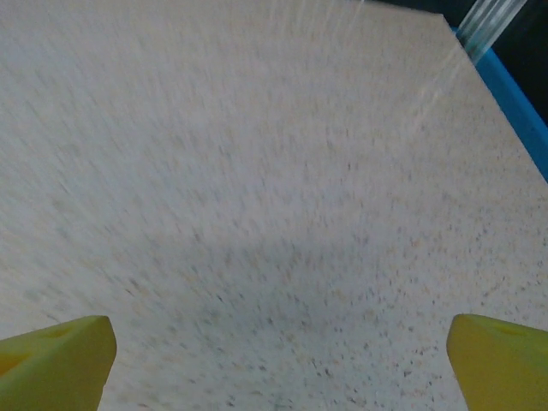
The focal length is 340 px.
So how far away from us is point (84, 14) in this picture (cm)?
27.9
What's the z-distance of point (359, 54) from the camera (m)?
0.346
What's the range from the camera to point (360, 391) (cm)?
17.1
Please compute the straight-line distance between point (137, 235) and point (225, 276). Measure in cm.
5.5
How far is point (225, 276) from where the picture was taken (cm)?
18.8
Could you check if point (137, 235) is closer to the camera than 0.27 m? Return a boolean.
True
